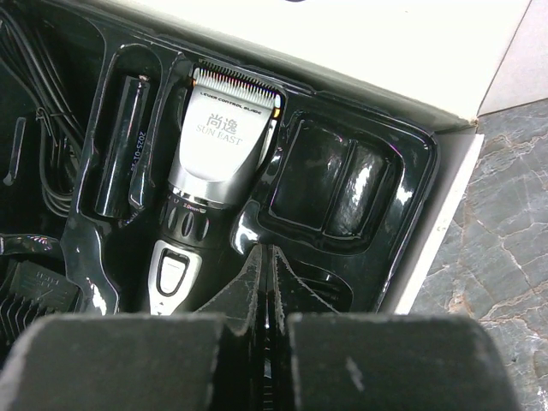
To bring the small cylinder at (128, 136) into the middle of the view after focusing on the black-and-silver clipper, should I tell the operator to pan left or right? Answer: Left
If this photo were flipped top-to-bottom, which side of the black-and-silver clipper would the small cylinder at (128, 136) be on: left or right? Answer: Left
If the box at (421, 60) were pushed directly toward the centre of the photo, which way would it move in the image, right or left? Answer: Left
